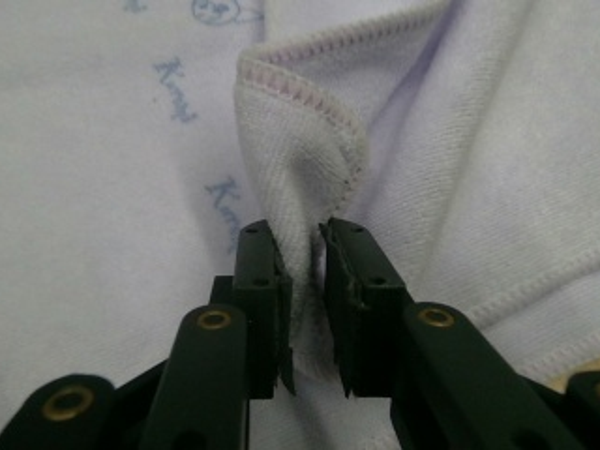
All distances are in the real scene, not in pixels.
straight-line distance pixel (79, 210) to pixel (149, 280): 4.5 cm
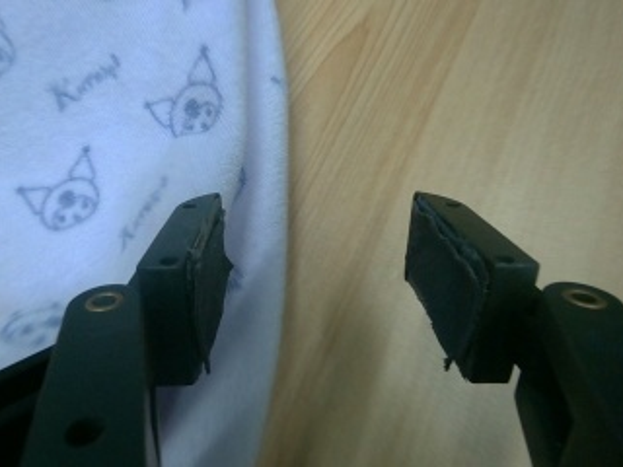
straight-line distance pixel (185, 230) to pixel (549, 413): 7.2 cm
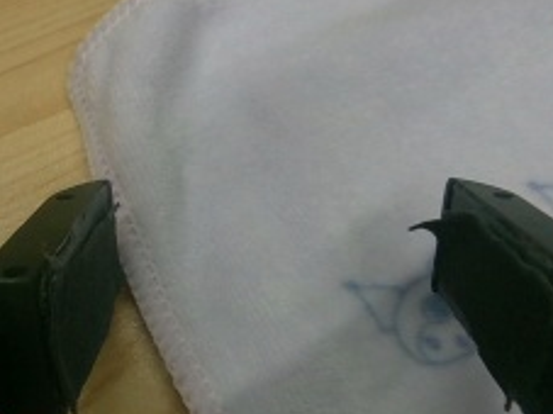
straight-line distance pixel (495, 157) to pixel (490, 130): 0.8 cm
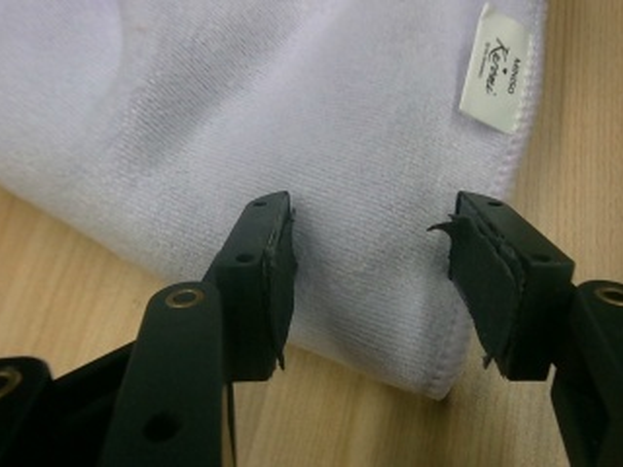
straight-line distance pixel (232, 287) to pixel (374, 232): 4.2 cm
